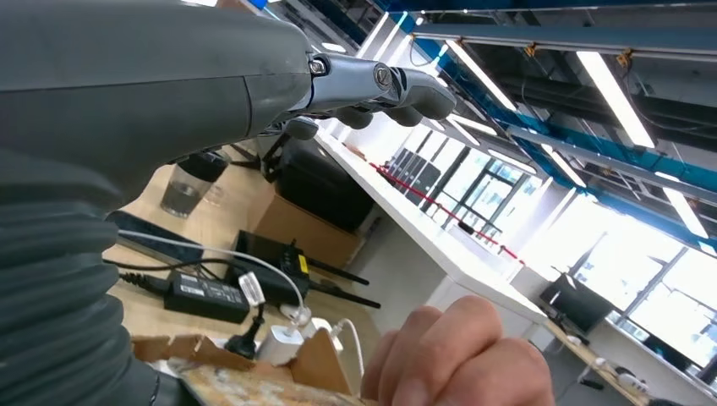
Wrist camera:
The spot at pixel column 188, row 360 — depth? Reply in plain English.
Depth: 12.7 in.
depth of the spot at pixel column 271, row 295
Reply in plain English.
23.4 in or so.
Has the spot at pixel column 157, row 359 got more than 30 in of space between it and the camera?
No
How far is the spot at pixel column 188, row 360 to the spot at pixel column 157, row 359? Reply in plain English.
It comes to 1.0 in.
